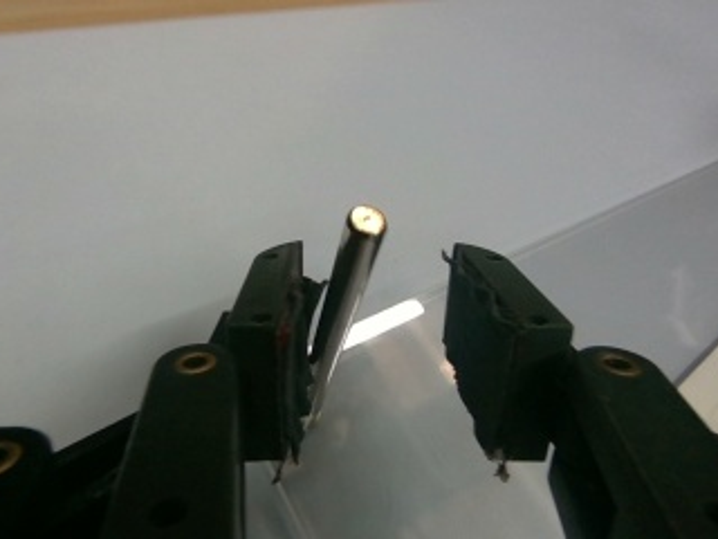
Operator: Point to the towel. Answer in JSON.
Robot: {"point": null}
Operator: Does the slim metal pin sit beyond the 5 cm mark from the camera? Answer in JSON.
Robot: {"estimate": true}
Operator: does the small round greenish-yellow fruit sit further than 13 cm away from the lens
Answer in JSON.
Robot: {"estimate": null}
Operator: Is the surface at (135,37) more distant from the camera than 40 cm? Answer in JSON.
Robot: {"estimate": false}
